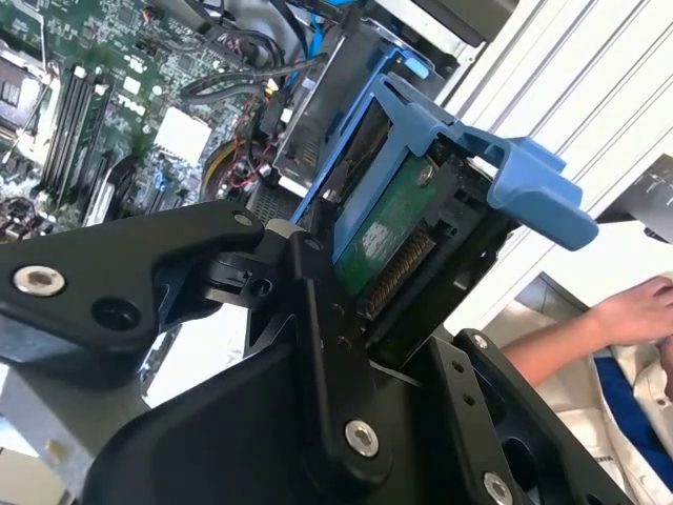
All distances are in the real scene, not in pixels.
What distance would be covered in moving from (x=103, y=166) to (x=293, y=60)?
0.728 feet

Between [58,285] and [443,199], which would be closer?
[58,285]

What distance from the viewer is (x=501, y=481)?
7.3 cm

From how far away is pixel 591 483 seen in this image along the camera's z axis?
84mm

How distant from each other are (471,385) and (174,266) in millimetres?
71

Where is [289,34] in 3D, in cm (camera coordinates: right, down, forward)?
(-4.2, -19.9, 38.0)

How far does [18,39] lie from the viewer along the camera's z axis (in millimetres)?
372

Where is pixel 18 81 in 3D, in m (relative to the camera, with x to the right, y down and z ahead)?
(-0.298, -0.159, 0.387)

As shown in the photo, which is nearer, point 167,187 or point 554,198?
point 554,198

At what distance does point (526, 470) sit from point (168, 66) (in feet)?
1.359

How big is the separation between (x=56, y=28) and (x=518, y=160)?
1.449 feet

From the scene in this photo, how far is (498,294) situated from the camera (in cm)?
54.3

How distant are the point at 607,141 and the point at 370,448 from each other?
489 millimetres

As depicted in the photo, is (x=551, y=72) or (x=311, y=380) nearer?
(x=311, y=380)

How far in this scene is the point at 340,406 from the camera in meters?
0.069

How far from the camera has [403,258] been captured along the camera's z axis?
0.098 meters

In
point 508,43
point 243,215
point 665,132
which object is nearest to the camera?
point 243,215

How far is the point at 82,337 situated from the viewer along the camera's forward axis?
0.198ft

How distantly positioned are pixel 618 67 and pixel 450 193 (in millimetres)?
434

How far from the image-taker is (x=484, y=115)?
0.427 meters

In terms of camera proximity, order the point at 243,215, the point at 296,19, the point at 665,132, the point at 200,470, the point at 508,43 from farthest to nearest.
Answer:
the point at 665,132
the point at 508,43
the point at 296,19
the point at 243,215
the point at 200,470

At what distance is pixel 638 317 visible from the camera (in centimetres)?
64.5

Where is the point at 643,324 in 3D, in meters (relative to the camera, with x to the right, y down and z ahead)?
(0.482, 0.115, 0.645)
